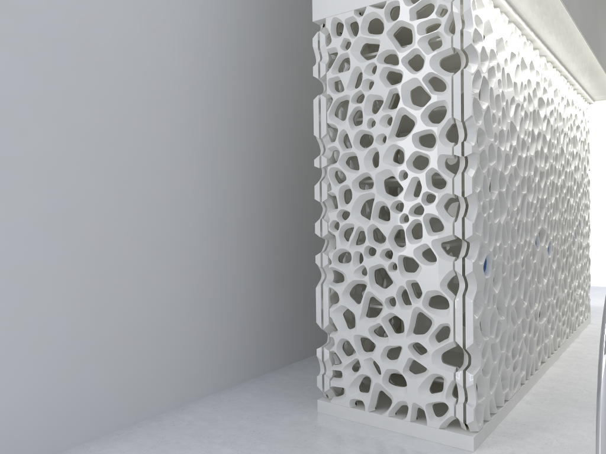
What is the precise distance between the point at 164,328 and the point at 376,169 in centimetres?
210

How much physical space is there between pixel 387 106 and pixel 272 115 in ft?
5.87

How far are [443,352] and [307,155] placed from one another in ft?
9.52

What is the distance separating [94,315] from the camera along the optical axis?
3.74 m

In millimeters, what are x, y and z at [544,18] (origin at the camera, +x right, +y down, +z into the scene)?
(1967, -1701, 4280)

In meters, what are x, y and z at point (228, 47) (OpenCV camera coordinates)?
(-0.69, -1.65, 4.82)

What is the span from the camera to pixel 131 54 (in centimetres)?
399

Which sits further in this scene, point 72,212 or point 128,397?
point 128,397

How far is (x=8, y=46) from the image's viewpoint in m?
3.27

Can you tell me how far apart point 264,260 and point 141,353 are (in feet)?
5.25

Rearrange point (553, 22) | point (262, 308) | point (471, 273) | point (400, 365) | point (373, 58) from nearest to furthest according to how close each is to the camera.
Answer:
point (471, 273) < point (400, 365) < point (373, 58) < point (553, 22) < point (262, 308)

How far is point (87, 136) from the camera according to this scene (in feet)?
12.1

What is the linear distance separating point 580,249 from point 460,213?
4275 mm

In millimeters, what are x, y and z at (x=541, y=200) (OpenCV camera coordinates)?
(2325, -256, 5111)

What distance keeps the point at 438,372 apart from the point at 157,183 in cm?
255

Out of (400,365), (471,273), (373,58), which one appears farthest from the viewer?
(373,58)

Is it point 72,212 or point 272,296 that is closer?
point 72,212

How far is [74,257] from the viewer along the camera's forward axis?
3617 millimetres

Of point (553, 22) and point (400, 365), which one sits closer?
point (400, 365)

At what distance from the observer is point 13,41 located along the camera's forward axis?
329cm

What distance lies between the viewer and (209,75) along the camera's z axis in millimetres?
4628

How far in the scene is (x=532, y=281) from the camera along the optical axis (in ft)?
15.8

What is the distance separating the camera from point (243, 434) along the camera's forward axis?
3800 millimetres
